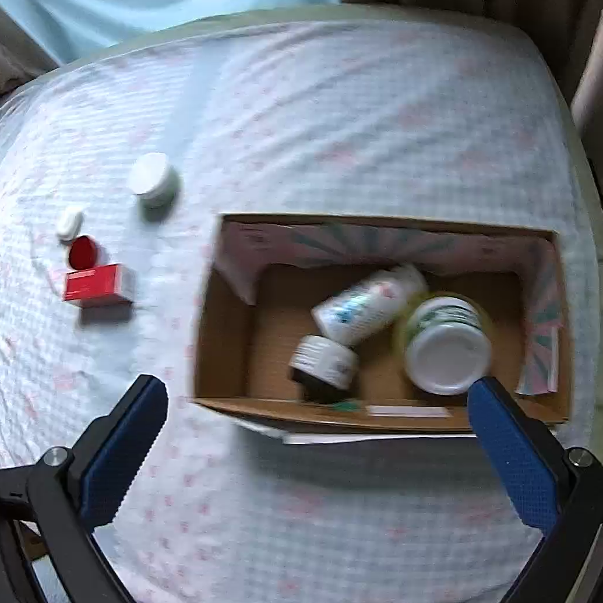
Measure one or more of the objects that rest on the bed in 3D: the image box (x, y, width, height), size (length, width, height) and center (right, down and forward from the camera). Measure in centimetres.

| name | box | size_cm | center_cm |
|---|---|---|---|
| red small box | [63, 264, 70, 43] | [10.8, 4.5, 3.2] | [-27.0, -1.4, 42.1] |
| white round container | [128, 152, 51, 55] | [7.0, 6.4, 3.5] | [-20.6, -16.5, 44.8] |

